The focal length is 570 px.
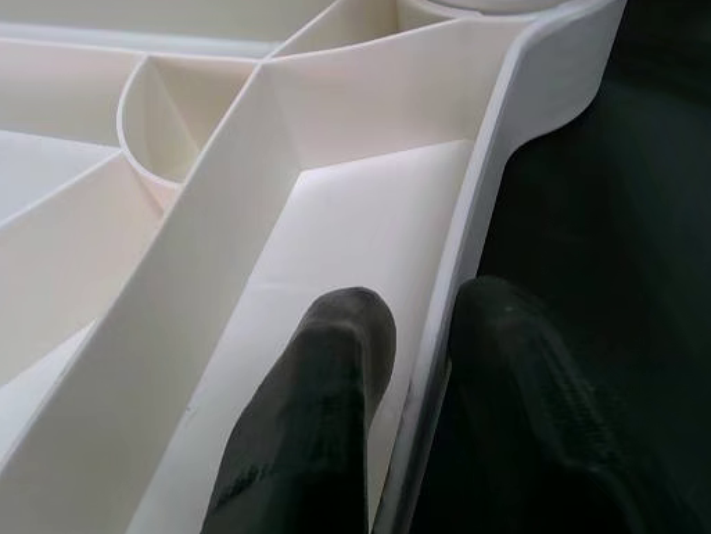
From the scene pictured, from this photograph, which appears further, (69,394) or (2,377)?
(2,377)

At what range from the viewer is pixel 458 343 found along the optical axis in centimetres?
8.8

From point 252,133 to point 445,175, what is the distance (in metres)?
0.055

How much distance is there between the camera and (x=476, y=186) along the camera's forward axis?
11.1 cm

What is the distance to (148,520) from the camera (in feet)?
0.389

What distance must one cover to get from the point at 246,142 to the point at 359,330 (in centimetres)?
9.3

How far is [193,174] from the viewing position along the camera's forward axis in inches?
5.34

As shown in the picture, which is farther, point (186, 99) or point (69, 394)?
point (186, 99)

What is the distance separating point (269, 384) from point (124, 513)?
69 mm

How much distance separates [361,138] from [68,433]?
0.111 metres

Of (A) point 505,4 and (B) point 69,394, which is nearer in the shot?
(B) point 69,394

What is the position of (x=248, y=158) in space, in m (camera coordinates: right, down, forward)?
(-0.030, -0.030, 0.156)

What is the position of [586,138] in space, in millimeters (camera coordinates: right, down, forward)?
(68, -38, 163)

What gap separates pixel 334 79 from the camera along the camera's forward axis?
155 millimetres

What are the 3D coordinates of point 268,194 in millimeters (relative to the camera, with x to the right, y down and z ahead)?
(-26, -21, 165)

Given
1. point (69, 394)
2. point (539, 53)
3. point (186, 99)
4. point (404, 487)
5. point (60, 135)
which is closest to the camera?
point (404, 487)

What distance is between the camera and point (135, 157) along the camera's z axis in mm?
151

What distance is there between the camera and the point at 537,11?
0.128 metres

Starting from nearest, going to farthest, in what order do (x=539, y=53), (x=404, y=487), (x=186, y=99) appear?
(x=404, y=487) → (x=539, y=53) → (x=186, y=99)

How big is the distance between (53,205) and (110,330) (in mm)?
48

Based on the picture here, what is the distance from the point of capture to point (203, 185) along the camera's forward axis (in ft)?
0.455

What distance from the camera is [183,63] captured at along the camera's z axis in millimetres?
159

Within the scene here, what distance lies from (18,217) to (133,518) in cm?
7.6
